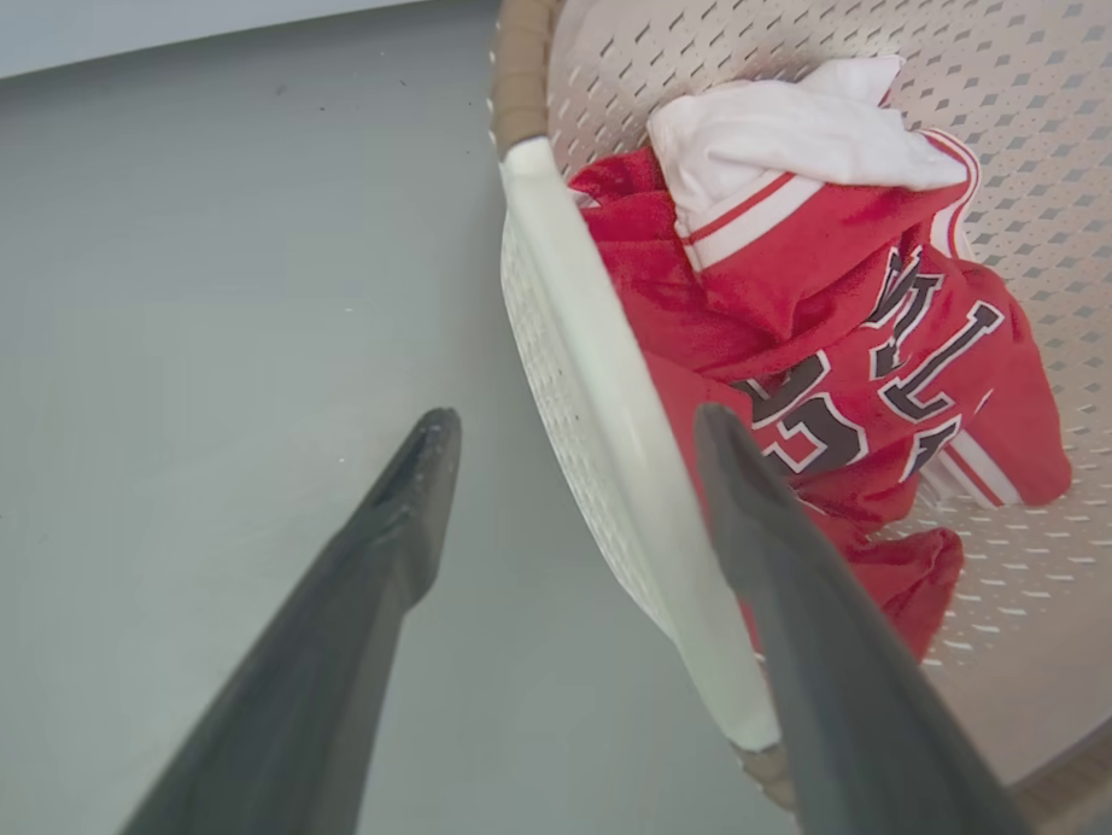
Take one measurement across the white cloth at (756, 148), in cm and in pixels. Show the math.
Real size ≈ 10.4 cm
Endpoints: (660, 168), (902, 120)
Size in pixels = √((902 - 660)² + (168 - 120)²) = 247 px
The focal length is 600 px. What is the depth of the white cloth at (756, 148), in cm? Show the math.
Distance = focal length · real size / size in pixels = 600 · 10.4 / 247 = 25.3 cm
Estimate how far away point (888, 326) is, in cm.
24.8
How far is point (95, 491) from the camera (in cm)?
23.6
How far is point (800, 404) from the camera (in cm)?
24.3
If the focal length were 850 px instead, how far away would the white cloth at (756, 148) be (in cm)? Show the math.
Distance = focal length · real size / size in pixels = 850 · 10.4 / 247 = 35.8 cm
